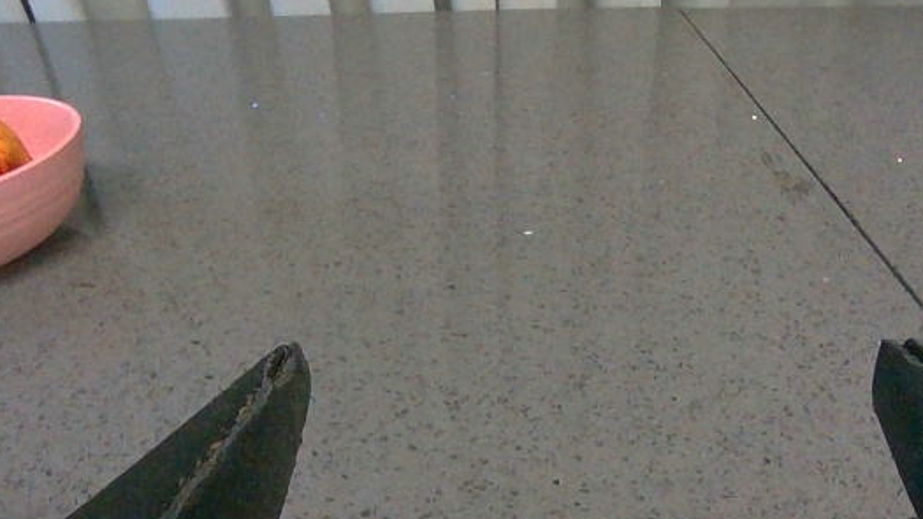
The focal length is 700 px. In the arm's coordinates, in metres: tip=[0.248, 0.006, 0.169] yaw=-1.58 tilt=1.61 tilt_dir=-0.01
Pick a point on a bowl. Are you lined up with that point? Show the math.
Bowl: pixel (4, 204)
Where the gripper would land if lowered vertically: below the picture
Offset right in the picture ≈ -0.228 m
Offset up in the picture ≈ 0.181 m
Picture right, in the arm's axes = (cos(yaw), sin(yaw)) = (cos(-1.58), sin(-1.58)) = (-0.009, -1.000)
Picture up, in the arm's axes = (-sin(yaw), cos(yaw)) = (1.000, -0.009)
Move = offset right × picture right + offset up × picture up = -0.228 × (-0.009, -1.000) + 0.181 × (1.000, -0.009) = (0.183, 0.226) m
Target = tip + move = (0.248, 0.006) + (0.183, 0.226) = (0.431, 0.232) m
Distance to move = √(0.183² + 0.226²) = 0.291 m
Lined up (within 0.02 m)? 0.291 ≥ 0.02, so no
